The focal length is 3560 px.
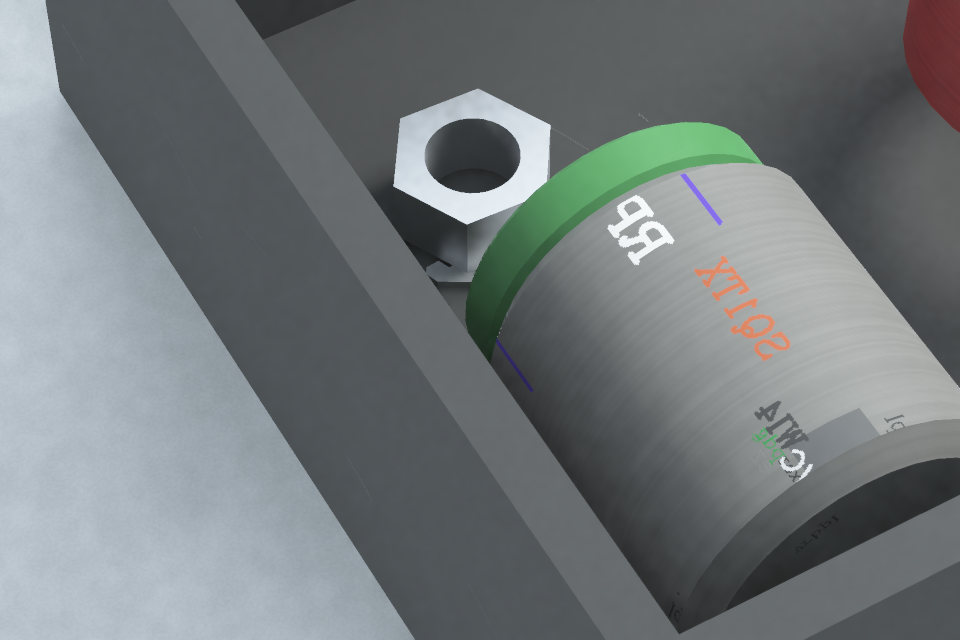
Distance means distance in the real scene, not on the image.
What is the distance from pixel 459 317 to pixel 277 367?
2.42 inches

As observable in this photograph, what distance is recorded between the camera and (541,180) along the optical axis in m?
0.896

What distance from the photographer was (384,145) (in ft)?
3.062

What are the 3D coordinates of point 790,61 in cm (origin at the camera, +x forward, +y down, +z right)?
(94.9, -6.9, 8.3)

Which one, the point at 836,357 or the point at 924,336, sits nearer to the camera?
the point at 836,357

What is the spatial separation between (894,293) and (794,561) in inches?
5.60

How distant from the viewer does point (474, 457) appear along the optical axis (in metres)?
0.737

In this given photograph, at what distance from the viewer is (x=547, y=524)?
0.723m

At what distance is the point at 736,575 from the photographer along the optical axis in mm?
773

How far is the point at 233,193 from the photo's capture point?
827 mm

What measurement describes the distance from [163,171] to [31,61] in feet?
0.302

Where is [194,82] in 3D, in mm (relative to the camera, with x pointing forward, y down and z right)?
(817, -55, -66)

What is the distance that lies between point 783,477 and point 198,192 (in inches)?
6.81

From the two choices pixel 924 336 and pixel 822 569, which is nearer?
pixel 822 569

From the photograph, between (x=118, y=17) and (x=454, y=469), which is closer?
(x=454, y=469)

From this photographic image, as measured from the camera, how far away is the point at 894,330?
80.0 centimetres

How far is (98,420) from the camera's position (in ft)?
2.905
